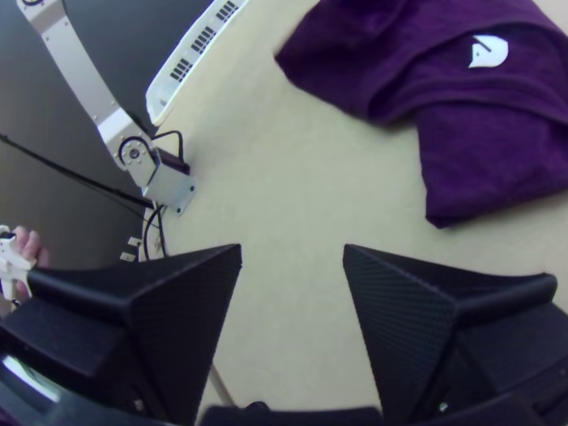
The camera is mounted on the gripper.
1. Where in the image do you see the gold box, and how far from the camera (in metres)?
No gold box visible.
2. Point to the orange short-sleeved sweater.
Not in this picture.
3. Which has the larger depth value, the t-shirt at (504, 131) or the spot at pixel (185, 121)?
The spot at pixel (185, 121).
